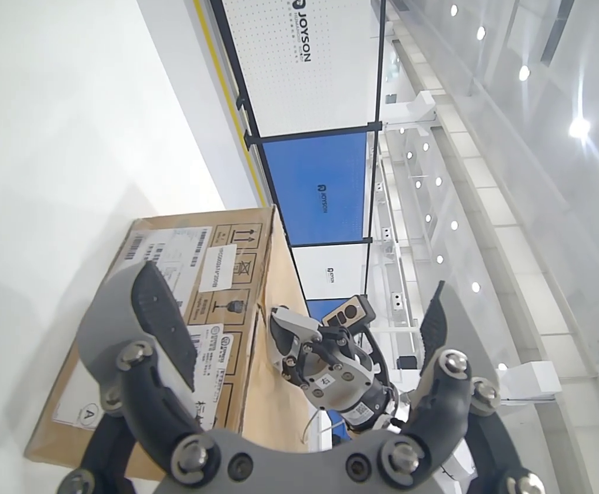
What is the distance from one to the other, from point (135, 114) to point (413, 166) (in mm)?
9535

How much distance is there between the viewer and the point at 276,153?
8.631 feet

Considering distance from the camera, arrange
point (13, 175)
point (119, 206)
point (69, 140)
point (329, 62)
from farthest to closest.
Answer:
point (329, 62), point (119, 206), point (69, 140), point (13, 175)

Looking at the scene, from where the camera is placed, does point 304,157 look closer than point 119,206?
No

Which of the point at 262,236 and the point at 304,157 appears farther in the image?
the point at 304,157

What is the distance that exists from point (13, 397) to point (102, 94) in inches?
11.02

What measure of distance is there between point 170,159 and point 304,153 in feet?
7.708

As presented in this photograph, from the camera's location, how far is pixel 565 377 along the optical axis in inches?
176.11

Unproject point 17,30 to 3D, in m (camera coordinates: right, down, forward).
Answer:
(-0.212, -0.164, 0.201)

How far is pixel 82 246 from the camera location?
251 mm

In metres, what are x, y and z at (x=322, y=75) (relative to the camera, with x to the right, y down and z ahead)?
(0.164, -1.253, 2.119)

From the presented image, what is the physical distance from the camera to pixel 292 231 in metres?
3.405

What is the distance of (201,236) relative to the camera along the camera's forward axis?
0.940 ft

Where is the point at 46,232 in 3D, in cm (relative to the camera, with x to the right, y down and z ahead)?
(-20.4, -1.2, 21.9)

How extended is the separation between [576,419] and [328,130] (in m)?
6.114

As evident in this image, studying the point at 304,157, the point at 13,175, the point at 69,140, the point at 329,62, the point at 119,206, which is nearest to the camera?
the point at 13,175

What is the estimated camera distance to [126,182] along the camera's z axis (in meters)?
0.311

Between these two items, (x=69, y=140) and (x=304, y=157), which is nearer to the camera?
(x=69, y=140)

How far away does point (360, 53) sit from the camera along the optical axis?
1.999 meters

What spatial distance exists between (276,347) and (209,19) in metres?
2.311

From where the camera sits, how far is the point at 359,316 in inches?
13.72

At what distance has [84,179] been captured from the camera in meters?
0.259

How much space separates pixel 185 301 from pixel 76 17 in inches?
11.01
